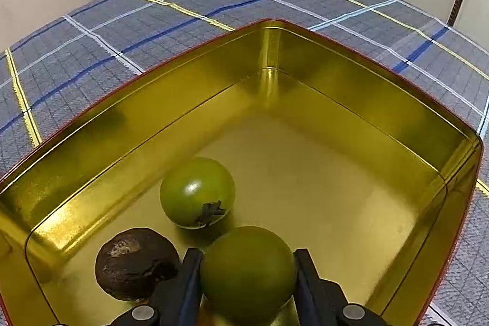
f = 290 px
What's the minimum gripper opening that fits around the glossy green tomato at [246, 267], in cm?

About 3.3 centimeters.

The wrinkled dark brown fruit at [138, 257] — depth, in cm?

About 11.5 centimeters.

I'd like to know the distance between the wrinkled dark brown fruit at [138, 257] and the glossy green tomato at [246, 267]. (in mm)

About 51 millimeters.

